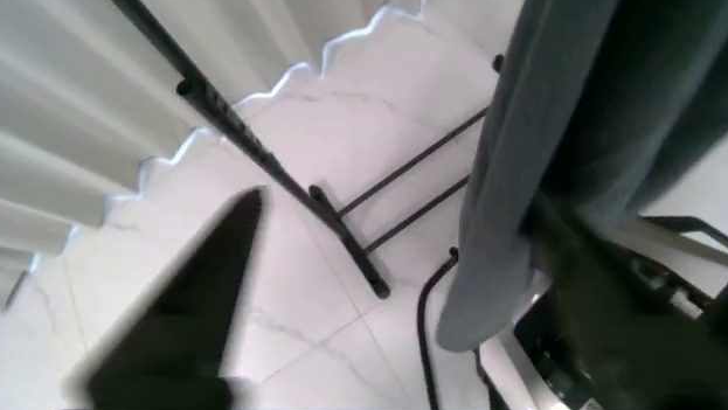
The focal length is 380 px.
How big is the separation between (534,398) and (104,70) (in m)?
1.29

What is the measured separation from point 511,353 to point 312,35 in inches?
44.02

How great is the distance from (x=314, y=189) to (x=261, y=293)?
1.154 ft

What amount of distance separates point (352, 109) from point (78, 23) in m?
0.76

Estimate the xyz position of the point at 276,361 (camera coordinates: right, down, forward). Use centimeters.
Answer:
(-24.4, 43.8, 105.6)

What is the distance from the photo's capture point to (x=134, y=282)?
1223mm

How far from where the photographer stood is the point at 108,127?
1146 mm

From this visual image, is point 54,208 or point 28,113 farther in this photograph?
point 54,208

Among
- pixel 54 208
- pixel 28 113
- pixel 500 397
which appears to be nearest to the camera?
pixel 500 397

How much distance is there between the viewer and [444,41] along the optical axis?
1.31 meters

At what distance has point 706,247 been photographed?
72.7cm

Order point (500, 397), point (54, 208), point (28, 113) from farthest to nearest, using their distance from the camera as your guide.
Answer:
point (54, 208)
point (28, 113)
point (500, 397)

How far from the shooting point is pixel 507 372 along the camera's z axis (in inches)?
28.47

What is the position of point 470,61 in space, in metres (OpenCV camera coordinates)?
(0.352, -0.476, 1.262)

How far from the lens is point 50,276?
1284mm

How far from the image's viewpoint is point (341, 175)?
121.2cm

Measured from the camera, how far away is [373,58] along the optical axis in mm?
1345

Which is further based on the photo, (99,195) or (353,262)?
(99,195)

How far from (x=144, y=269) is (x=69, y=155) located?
15.95 inches

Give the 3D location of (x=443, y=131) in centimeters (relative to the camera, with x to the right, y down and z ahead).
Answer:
(24.8, -23.0, 119.4)

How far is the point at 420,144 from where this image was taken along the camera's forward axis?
1.20m

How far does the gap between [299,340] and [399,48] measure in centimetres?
101.6
